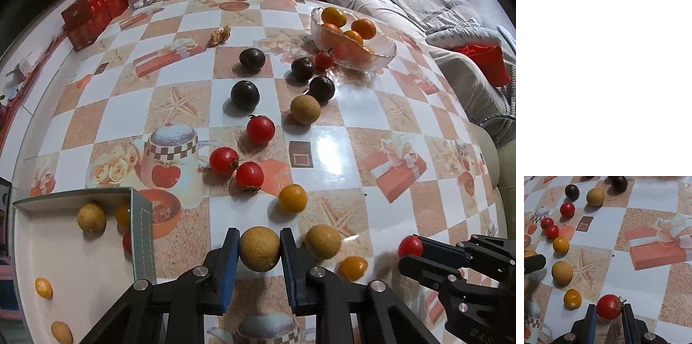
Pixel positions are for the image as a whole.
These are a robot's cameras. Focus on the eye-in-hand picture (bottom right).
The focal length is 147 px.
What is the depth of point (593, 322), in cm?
9.6
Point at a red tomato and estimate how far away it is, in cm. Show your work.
Position in the image: (610, 306)
Opposite edges: (605, 319), (613, 294)
Size in the image = √((613 − 605)² + (319 − 294)²) = 26 px
Physical size ≈ 2.2 cm
Depth = focal length × physical size / size in the image = 147 × 2.2 / 26 = 12.4 cm
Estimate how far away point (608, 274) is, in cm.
16.3
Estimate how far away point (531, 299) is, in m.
0.190
